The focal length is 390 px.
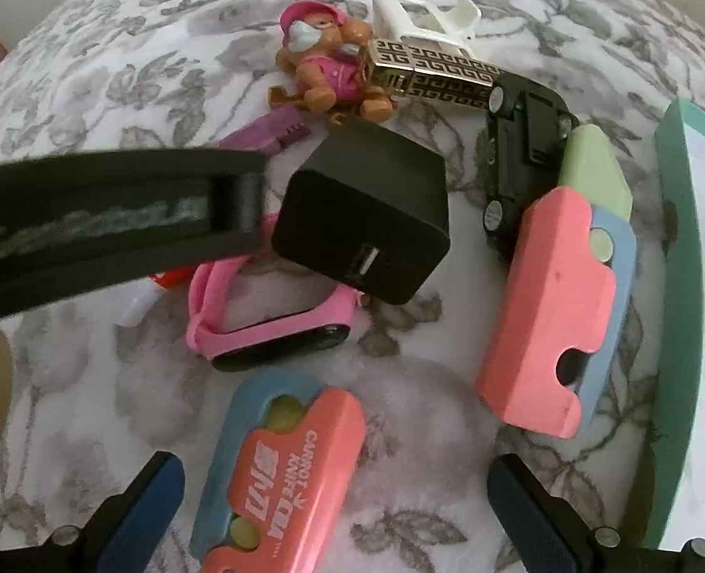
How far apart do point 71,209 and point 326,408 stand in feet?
0.26

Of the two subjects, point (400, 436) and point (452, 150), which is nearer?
point (400, 436)

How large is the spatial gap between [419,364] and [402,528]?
0.177 ft

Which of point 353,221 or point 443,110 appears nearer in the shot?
point 353,221

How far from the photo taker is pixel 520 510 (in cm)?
8.2

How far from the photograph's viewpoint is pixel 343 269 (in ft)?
0.35

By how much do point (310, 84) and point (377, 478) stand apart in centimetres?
15.0

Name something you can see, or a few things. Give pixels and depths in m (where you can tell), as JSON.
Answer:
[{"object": "green-rimmed tray", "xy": [679, 278]}, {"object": "black charger", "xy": [366, 223], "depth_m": 0.096}, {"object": "black toy car", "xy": [520, 153], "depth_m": 0.117}, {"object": "coral carrot knife", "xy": [285, 488], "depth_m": 0.092}]

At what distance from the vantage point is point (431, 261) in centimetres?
9.9

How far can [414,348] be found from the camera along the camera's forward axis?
0.405 feet

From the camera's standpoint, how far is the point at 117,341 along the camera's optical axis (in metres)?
0.14

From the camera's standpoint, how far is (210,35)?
8.22 inches

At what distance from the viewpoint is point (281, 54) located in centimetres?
17.1

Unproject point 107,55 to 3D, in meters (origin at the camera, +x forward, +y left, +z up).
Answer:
(0.234, 0.198, 0.206)

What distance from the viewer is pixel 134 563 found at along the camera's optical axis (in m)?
0.06

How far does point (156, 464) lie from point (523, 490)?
0.10 meters

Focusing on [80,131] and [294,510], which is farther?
[80,131]

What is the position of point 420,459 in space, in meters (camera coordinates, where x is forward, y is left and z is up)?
(0.110, -0.022, -0.053)
